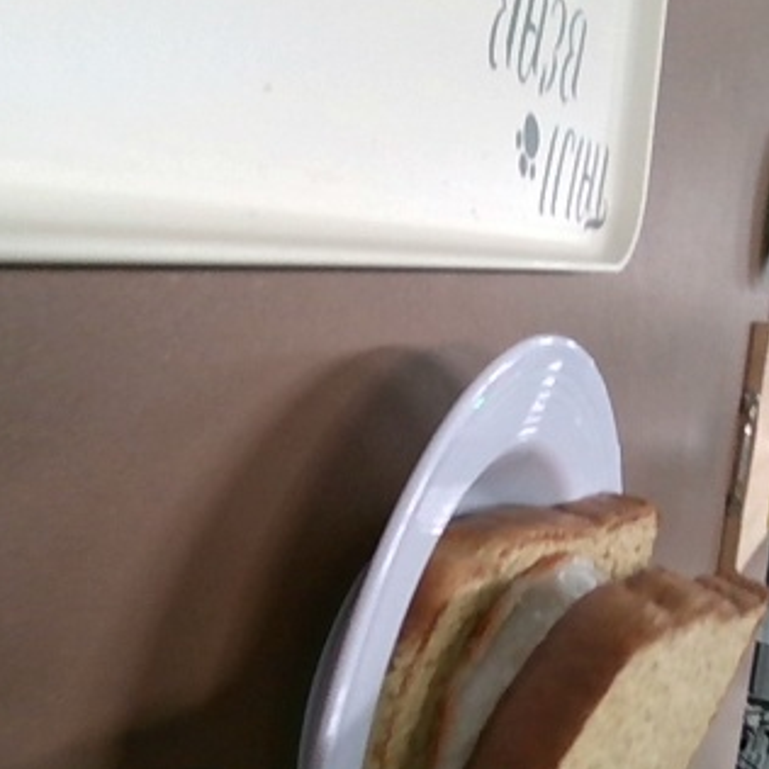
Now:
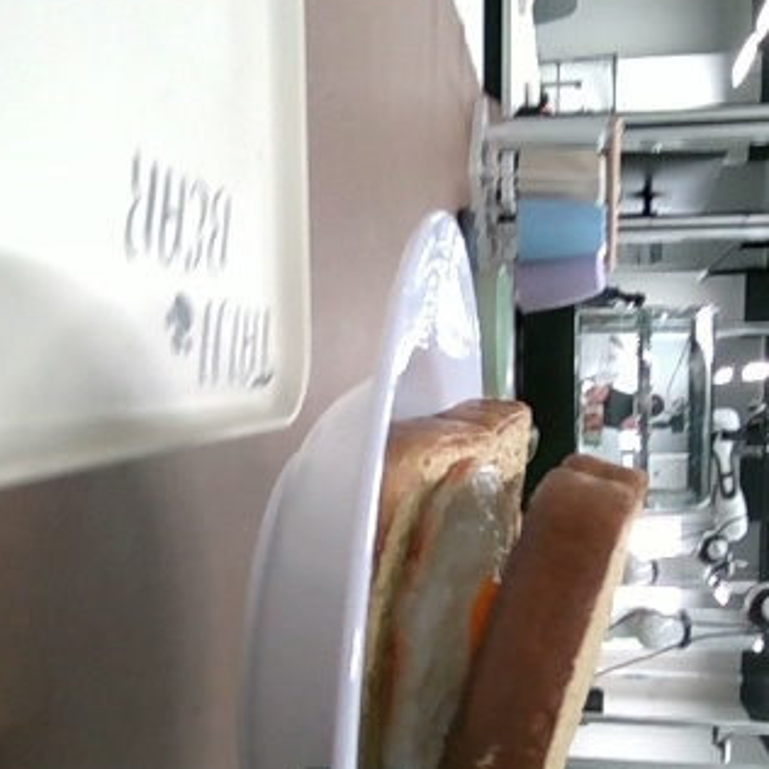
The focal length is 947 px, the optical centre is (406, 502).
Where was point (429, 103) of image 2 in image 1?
out of view
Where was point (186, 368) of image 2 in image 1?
[528, 194]
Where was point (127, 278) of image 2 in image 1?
[488, 89]
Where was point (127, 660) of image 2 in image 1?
hidden
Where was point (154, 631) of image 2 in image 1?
hidden
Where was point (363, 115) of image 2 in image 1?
out of view
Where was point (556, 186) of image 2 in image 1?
out of view
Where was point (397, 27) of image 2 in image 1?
out of view
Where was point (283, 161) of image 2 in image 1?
out of view
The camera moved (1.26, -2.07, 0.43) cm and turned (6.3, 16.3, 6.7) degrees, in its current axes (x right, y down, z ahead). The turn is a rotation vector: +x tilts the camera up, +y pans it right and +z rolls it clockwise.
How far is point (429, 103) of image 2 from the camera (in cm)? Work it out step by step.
In image 1: out of view, so can't triangulate
Depth ~ 81.1 cm
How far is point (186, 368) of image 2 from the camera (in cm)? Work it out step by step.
In image 1: (528, 194)
Lens distortion: small
With the camera's turn undone = (528, 194) rotated by (-6.3, -16.3, -6.7) degrees = (227, 308)
Shift in y = 308 - 368 = -60 px
Pixels from centre = 308 - 502 = -194 px
Depth = (focal length * move down - pixels from centre * move ahead) / shift = (947 * (-2.07) - (-194) * 0.43) / (-60) = (-1960.29 - (-83.42)) / (-60) = -1876.87 / (-60) = 31.3 cm
